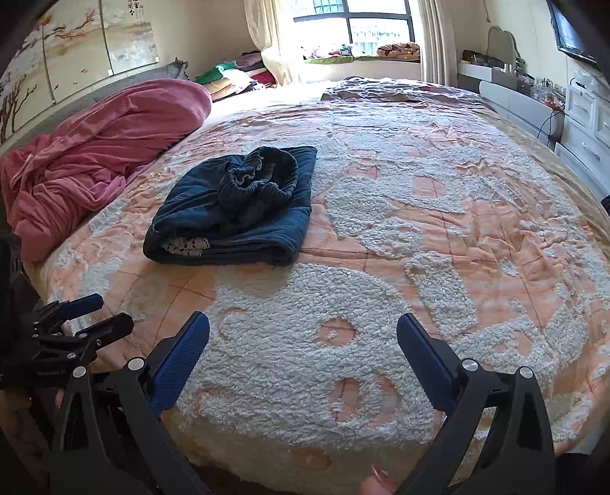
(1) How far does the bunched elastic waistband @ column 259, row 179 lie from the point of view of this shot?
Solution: roughly 249 millimeters
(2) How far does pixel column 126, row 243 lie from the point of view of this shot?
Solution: roughly 297 millimeters
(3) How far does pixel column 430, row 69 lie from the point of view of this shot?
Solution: roughly 1679 millimeters
